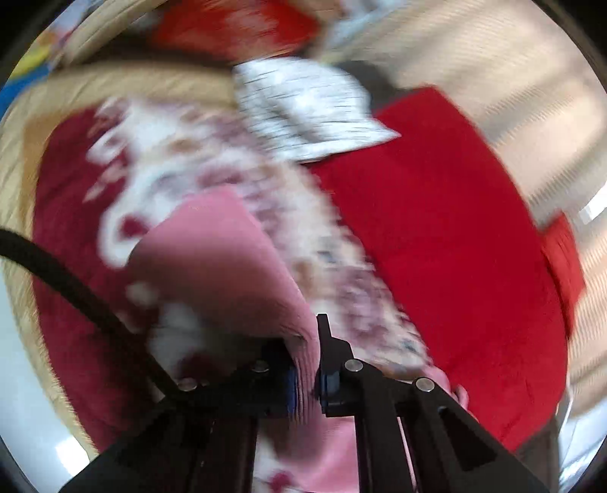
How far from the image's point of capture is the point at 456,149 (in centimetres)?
47.1

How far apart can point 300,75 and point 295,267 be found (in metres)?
0.37

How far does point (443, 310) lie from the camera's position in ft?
1.40

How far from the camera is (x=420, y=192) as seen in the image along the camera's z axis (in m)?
0.47

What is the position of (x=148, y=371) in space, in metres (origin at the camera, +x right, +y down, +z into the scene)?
(-0.074, 0.053, 0.085)

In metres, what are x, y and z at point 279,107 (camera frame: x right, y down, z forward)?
(-0.038, -0.257, 0.328)

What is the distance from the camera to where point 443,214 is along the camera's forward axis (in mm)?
457

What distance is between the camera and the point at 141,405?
0.244 feet

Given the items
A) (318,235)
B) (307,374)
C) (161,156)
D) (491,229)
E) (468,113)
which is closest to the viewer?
(307,374)

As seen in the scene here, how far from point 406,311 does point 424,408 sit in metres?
0.42

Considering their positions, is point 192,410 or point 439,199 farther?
point 439,199

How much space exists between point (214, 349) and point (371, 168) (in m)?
0.48

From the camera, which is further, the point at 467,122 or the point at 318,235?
the point at 467,122

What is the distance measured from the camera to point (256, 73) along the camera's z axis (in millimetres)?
295

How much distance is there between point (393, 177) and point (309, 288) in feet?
1.22

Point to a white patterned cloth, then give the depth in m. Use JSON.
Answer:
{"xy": [304, 110], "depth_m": 0.328}

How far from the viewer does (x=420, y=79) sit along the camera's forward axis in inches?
23.86

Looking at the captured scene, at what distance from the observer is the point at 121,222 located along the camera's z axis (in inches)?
4.86
